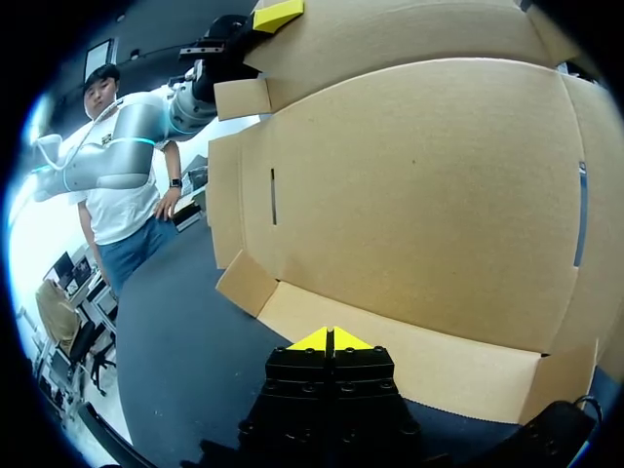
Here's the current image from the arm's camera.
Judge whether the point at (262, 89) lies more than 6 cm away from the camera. yes
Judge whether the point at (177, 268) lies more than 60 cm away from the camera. no
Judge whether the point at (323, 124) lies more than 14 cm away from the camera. no
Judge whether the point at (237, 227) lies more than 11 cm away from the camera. yes
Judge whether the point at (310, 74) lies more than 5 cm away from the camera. yes
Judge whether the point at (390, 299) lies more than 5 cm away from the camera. yes
